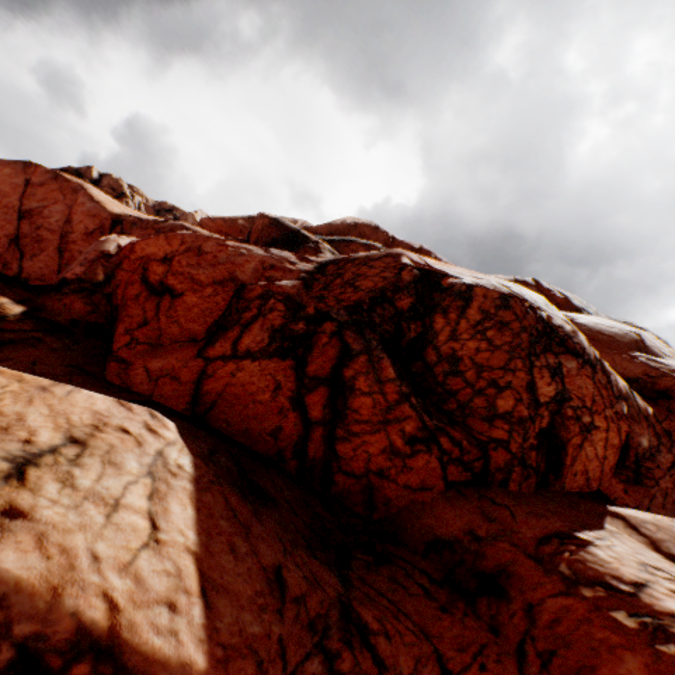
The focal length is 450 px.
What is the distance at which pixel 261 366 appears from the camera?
12.6 meters

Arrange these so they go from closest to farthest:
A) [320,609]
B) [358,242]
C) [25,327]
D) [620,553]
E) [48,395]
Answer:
[48,395], [320,609], [620,553], [25,327], [358,242]

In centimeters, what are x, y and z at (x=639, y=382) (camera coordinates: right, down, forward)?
(1361, 213, 2183)

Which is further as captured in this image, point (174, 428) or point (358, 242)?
point (358, 242)

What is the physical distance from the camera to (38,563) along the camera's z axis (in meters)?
4.34

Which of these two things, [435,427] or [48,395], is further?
[435,427]

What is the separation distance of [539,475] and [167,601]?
1117 cm

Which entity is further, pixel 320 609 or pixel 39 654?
pixel 320 609

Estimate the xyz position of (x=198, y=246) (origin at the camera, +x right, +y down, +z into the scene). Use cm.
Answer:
(-464, -299, 1466)

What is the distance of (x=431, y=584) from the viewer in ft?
31.3

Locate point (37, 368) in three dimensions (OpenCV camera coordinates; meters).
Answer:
(-8.31, 0.85, 11.62)

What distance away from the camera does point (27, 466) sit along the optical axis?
5.19 m

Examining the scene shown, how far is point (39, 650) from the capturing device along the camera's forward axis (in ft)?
13.3

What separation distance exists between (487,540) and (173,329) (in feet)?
35.0

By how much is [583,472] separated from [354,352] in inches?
323

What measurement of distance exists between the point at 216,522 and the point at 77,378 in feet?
25.9

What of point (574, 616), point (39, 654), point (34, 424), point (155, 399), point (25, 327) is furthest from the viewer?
point (25, 327)

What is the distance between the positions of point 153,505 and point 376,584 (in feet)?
16.4

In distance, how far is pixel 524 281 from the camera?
30519 mm

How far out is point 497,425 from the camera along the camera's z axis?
12.6 metres

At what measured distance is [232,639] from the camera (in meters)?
5.43

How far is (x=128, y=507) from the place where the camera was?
5.65 metres

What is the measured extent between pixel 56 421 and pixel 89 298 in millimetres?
12033
